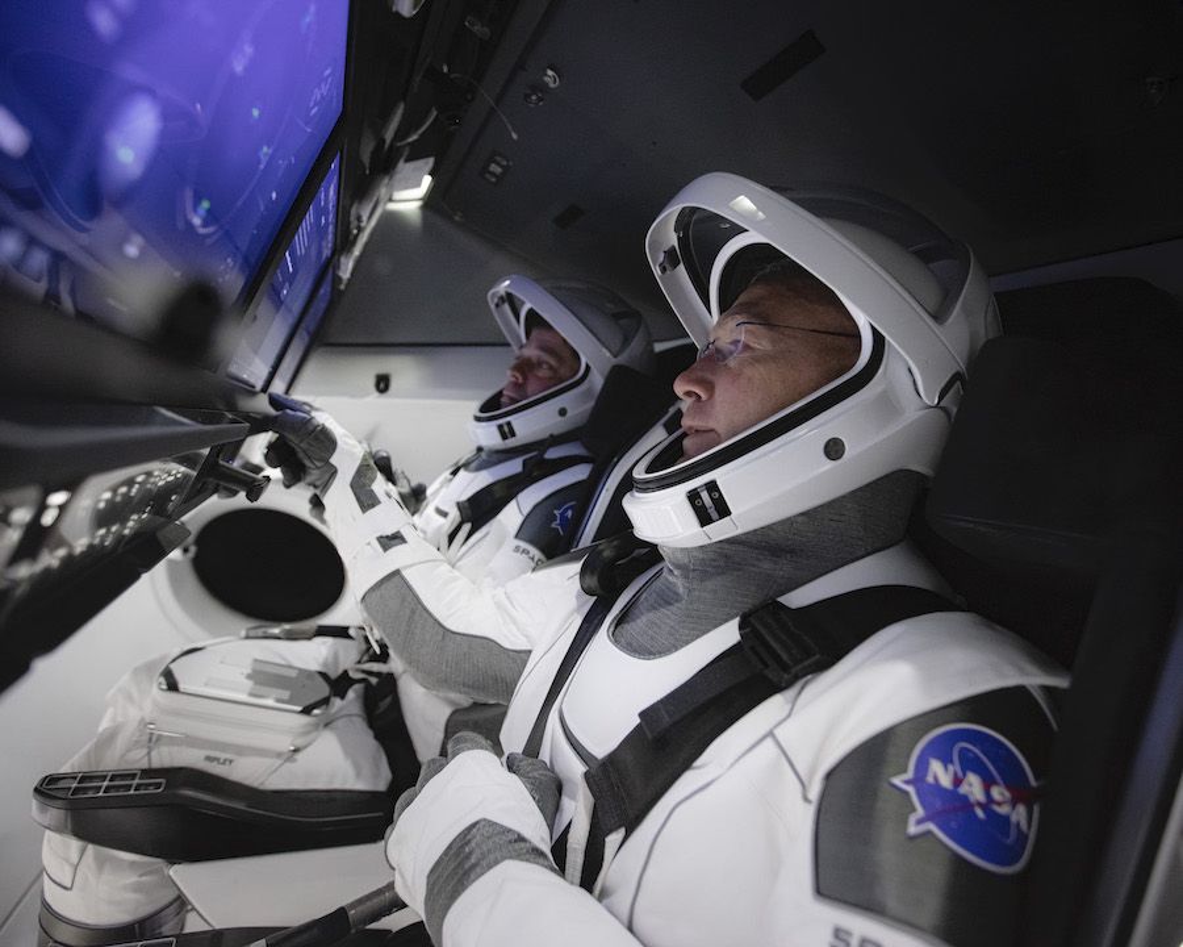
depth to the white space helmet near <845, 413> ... 54.6 cm
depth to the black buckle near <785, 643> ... 51.4 cm
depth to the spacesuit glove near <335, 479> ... 95.6 cm
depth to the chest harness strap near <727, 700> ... 51.9 cm
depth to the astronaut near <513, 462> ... 119.3 cm
